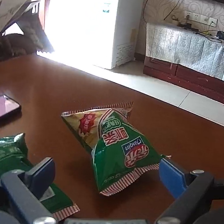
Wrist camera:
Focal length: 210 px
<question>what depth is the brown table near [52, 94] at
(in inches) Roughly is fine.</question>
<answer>about 18 inches</answer>
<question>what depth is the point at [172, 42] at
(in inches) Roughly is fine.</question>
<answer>about 69 inches</answer>
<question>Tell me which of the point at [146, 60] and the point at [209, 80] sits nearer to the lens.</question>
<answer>the point at [209, 80]</answer>
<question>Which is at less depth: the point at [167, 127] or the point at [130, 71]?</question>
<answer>the point at [167, 127]</answer>
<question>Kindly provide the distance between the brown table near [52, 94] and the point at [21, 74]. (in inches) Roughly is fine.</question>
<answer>about 6 inches</answer>
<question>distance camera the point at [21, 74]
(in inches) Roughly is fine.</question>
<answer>about 22 inches</answer>
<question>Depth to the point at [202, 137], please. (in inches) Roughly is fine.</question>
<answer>about 15 inches</answer>
